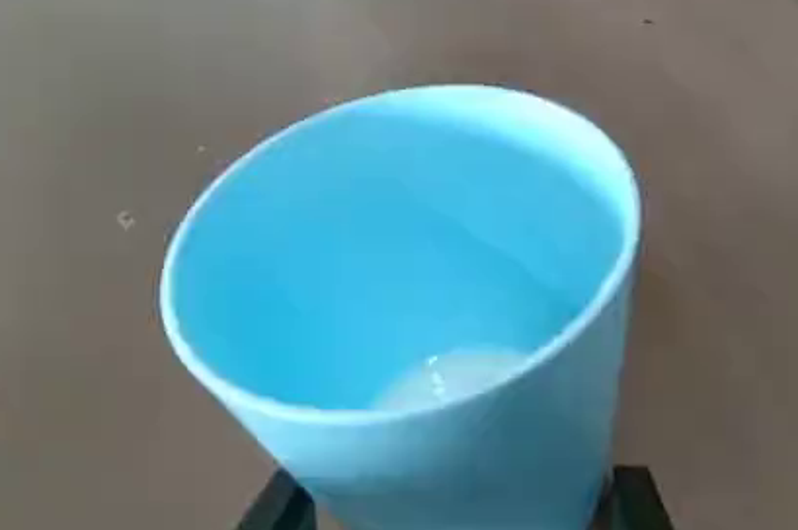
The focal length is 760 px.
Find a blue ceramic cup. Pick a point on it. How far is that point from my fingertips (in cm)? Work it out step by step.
Where the fingertips would meet: pixel (468, 489), depth ≈ 15.6 cm
Blue ceramic cup: pixel (397, 285), depth ≈ 16.5 cm
Forward = object depth - fingertip depth = 16.5 - 15.6 = 0.9 cm
Right of the fingertips ≈ -1.6 cm
Down from the fingertips ≈ -4.1 cm
Distance = √(forward² + right² + down²) = √(0.9² + (-1.6)² + (-4.1)²) = 4.5 cm
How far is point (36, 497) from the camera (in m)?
0.186
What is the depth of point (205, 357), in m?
0.112
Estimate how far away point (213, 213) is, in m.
0.129
